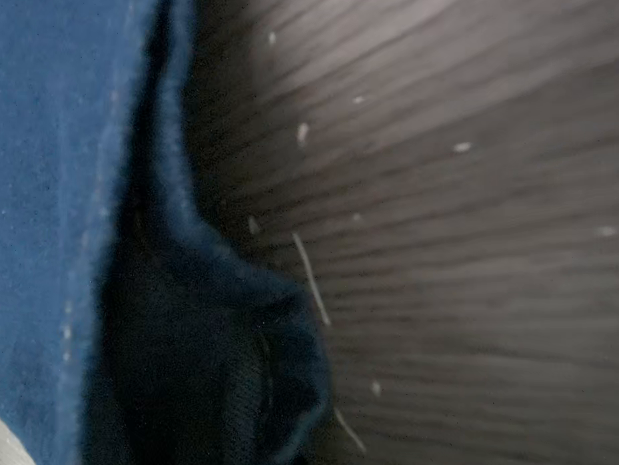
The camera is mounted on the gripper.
Prompt: Depth estimate for pixel (278, 449), please.
Response: about 8.5 centimetres

Prompt: Depth estimate for pixel (422, 257), please.
Response: about 7.2 centimetres

Prompt: Depth estimate for pixel (382, 33), please.
Response: about 6.6 centimetres

Prompt: Depth estimate for pixel (295, 419), please.
Response: about 8.7 centimetres

Prompt: Depth estimate for pixel (520, 56), please.
Response: about 5.8 centimetres

Prompt: Depth estimate for pixel (391, 201), please.
Response: about 7.2 centimetres

